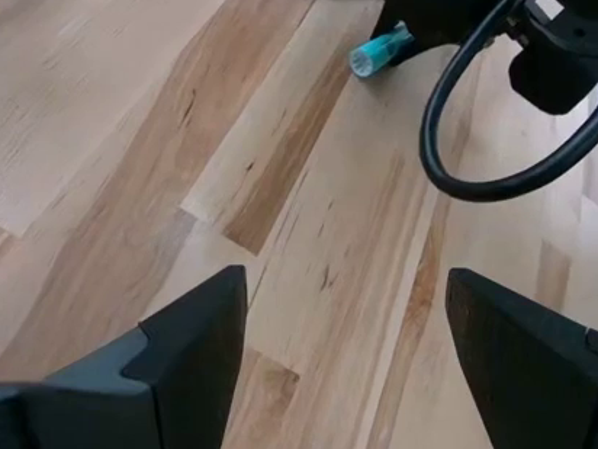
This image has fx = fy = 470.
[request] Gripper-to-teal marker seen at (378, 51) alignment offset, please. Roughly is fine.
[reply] 31 mm to the right, 49 mm up.
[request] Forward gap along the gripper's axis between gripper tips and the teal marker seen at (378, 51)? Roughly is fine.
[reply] Around 218 mm.
